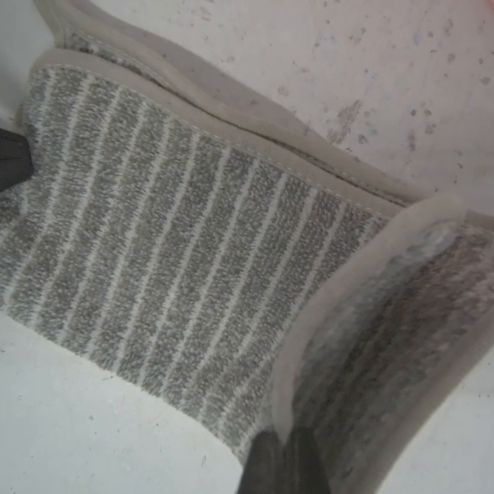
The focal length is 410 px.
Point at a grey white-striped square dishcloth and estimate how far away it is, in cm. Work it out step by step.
Location: (272, 285)
Edge pixels: (139, 386), (292, 120)
Size in the image = sqrt((292 - 139)^2 + (386 - 120)^2) = 307 px
Real size: about 12.6 cm
Distance = focal length * real size / size in the image = 410 * 12.6 / 307 = 16.8 cm
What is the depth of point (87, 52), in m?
0.164
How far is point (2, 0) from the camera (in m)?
0.170
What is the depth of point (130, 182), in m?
0.167
